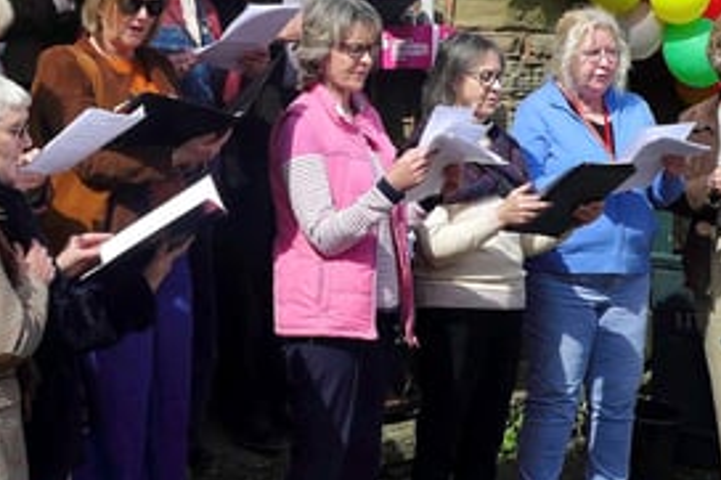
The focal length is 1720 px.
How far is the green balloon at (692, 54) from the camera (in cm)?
764.1
